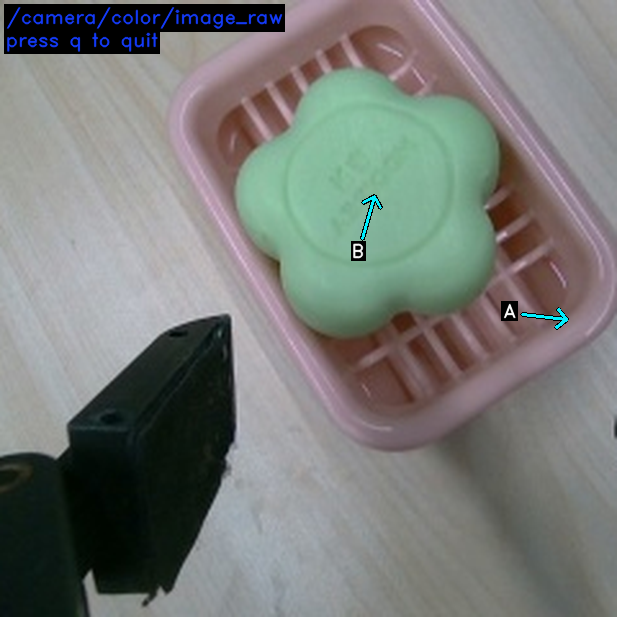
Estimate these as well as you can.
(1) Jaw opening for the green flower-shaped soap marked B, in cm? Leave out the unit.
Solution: 6.1
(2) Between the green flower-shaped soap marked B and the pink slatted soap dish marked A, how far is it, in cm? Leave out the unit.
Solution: 5.8
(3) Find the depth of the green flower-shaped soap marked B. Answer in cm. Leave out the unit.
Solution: 12.7
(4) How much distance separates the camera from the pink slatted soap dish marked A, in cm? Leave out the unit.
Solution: 14.0
